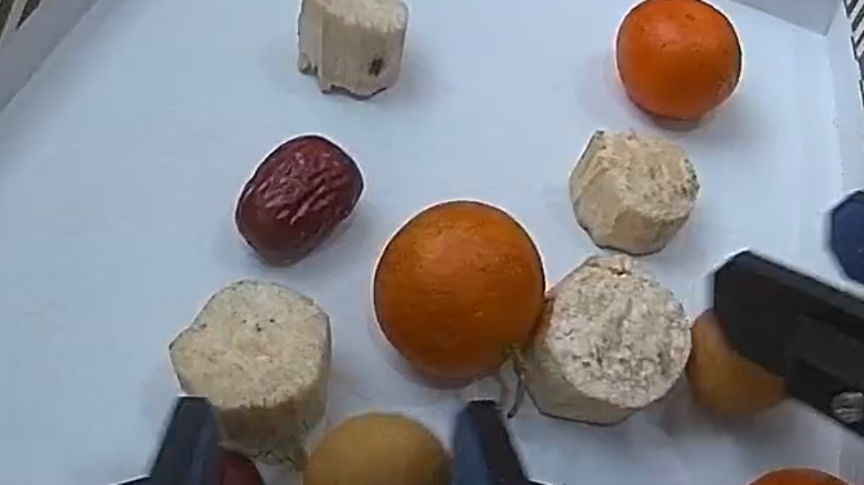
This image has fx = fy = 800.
### Determine the physical width of the red date at column 302, row 188. Roughly is fine.
Approximately 1 in.

### Which one's further back, the red date at column 302, row 188 or the round brown fruit at column 381, row 467?
The red date is the farther one.

